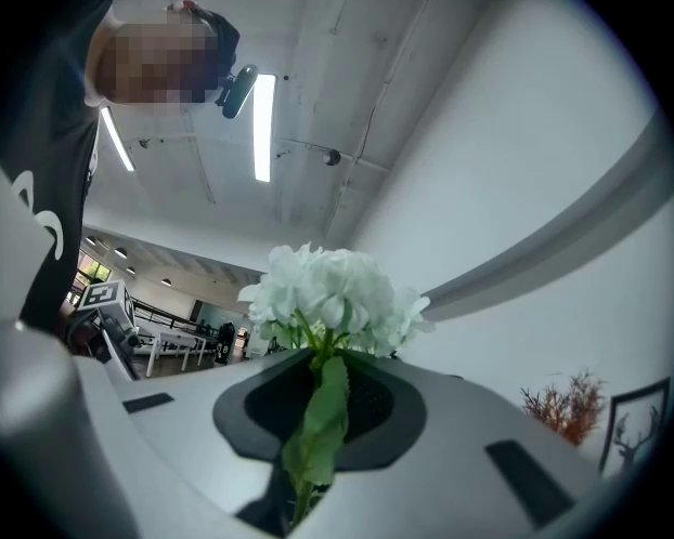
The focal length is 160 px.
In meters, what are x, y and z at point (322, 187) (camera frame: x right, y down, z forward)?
(-0.206, -1.198, 2.247)

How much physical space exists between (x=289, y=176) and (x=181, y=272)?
529.9 centimetres

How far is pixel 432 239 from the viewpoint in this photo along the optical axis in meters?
0.955

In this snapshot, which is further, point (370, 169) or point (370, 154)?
point (370, 169)

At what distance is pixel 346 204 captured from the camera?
2367 millimetres

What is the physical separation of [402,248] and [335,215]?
5.249ft

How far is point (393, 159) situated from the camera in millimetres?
1651

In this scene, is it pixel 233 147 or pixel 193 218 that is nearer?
pixel 233 147

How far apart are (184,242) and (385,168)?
3347 mm

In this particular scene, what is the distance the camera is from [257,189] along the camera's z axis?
7.888 ft

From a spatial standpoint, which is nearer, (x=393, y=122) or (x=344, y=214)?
(x=393, y=122)

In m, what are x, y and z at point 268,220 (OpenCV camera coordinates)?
(-1.286, -0.932, 2.867)

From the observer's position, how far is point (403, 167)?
1486 millimetres

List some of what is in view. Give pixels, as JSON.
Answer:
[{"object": "blooms", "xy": [328, 293]}]

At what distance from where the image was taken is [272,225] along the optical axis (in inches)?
112.53

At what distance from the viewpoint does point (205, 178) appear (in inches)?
84.14

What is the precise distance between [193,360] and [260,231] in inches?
143.74

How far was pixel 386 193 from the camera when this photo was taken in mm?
1805
